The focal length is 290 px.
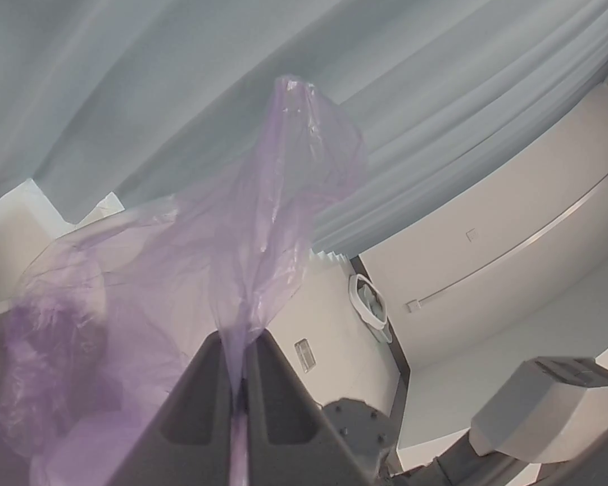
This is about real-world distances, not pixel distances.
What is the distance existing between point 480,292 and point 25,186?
2567 mm

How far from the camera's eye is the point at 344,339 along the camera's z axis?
5.265 feet

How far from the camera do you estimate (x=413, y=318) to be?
2299 mm

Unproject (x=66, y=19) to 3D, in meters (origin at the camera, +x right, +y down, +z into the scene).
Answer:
(-0.206, -0.195, 0.149)

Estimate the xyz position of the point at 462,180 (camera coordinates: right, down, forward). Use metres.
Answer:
(0.963, -0.331, 1.674)

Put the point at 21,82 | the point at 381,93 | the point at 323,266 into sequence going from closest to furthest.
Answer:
1. the point at 21,82
2. the point at 381,93
3. the point at 323,266

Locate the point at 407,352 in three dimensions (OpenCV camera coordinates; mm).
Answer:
(836, 877, 2321)

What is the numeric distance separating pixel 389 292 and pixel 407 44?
2.13 m

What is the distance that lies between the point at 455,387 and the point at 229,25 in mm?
2077

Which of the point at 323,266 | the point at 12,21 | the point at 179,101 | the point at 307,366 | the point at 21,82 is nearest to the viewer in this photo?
the point at 12,21

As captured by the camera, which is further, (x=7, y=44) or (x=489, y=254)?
(x=489, y=254)

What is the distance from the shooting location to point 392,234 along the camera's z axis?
7.219 ft

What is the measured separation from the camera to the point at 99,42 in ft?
0.68

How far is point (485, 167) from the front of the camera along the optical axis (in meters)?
1.68

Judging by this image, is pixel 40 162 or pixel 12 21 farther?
pixel 40 162

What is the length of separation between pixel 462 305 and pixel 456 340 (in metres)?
0.27

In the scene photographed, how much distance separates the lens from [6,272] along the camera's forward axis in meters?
0.33

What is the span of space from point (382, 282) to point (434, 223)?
594 millimetres

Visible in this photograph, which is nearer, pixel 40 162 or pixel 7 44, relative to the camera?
pixel 7 44

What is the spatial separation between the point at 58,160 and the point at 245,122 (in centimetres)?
34.2

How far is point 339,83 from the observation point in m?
0.43

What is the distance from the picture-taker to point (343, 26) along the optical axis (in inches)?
14.74

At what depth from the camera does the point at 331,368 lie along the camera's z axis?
4.322 ft
